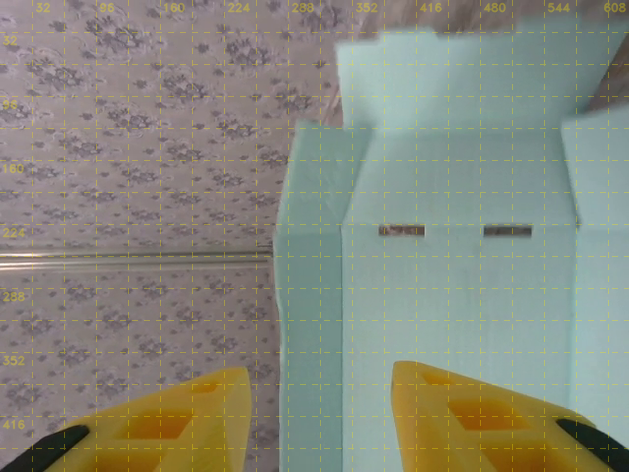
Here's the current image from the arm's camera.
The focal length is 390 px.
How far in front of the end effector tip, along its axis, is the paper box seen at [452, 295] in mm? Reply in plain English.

Around 72 mm to go.

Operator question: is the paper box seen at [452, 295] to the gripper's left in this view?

nope

